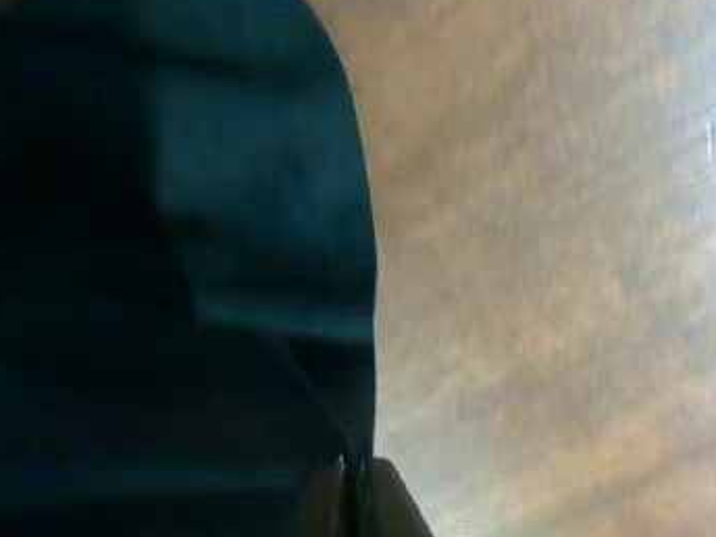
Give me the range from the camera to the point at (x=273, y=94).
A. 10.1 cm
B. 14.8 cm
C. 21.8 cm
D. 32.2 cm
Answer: C
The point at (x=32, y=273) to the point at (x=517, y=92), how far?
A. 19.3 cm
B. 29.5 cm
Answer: A
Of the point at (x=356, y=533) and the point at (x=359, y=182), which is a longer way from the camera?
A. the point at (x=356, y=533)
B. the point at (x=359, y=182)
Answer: B
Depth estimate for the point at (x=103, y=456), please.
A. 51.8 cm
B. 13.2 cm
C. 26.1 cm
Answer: C
